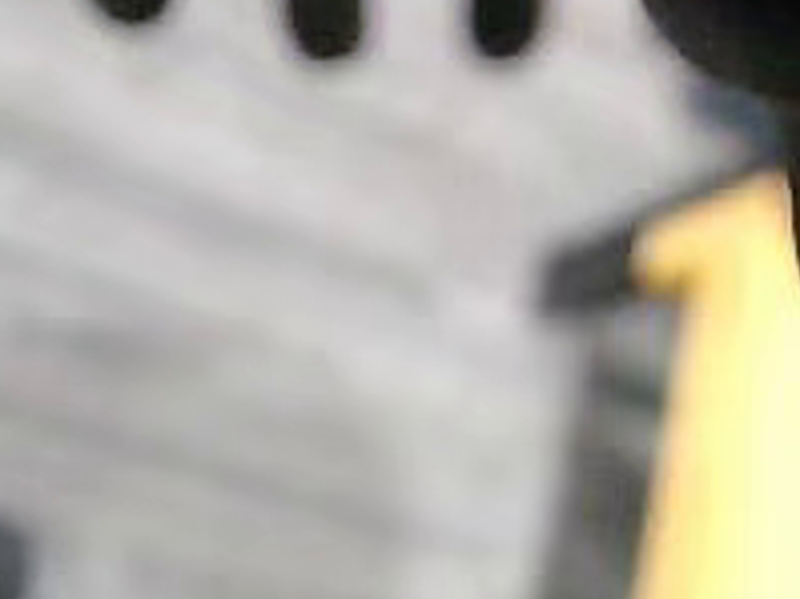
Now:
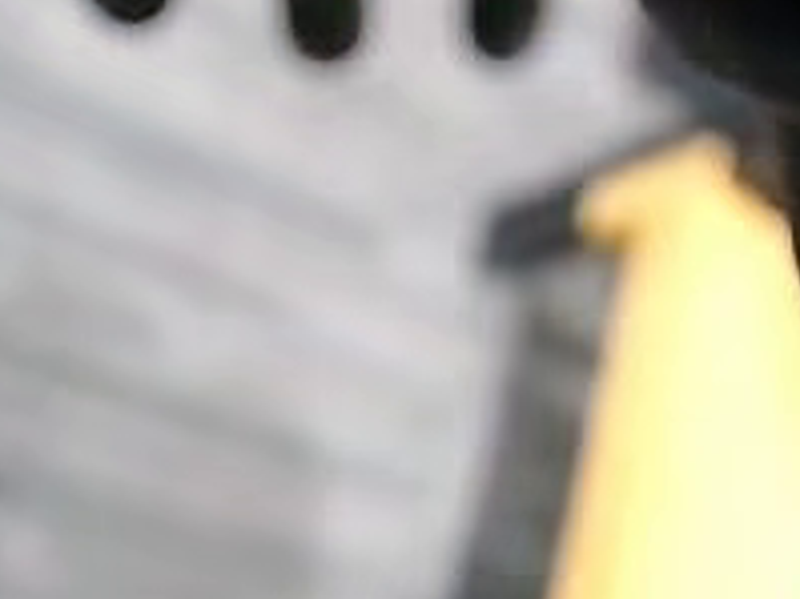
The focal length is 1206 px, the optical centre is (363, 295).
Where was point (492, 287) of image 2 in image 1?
[551, 336]
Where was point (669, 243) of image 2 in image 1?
[732, 286]
